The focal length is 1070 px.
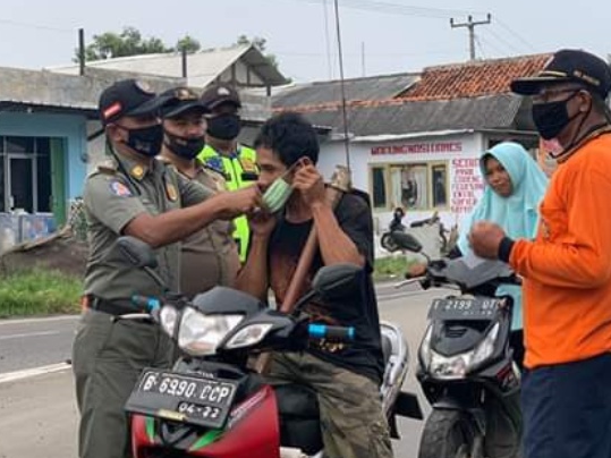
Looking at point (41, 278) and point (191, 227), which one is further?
point (41, 278)

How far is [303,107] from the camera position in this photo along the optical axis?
117 feet

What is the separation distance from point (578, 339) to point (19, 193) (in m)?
21.0

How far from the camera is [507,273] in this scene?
490 centimetres

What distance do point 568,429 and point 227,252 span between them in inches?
70.9

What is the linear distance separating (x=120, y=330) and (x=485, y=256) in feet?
4.36

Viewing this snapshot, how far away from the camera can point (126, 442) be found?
3836 mm

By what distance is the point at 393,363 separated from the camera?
4627 mm

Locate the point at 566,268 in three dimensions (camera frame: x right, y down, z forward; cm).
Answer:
(83, 13, 341)

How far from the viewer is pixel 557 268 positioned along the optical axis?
3426 millimetres

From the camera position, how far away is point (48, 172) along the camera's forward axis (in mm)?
23687

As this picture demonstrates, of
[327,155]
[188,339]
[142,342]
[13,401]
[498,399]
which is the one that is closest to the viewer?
[188,339]

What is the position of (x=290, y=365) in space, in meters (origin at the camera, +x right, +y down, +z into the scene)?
(-0.05, 0.51, 3.96)

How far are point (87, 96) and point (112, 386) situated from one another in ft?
74.4

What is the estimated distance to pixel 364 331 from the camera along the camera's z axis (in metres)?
3.99

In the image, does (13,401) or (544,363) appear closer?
(544,363)

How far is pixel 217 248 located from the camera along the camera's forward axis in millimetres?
4653

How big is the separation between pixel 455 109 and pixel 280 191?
89.8ft

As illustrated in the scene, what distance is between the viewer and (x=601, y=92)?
3634 mm

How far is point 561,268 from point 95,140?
2148 cm

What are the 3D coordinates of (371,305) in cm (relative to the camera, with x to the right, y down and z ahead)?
(25, 29, 402)

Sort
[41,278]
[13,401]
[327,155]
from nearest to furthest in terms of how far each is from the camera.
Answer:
[13,401]
[41,278]
[327,155]

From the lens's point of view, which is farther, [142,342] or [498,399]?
[498,399]
